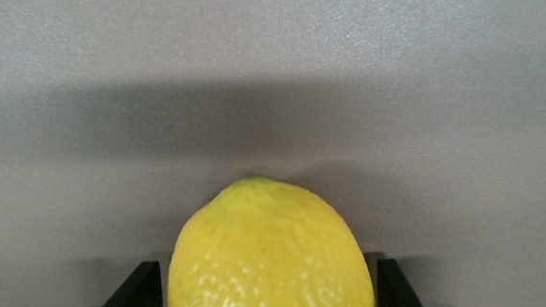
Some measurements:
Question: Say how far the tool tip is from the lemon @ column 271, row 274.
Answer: 7cm

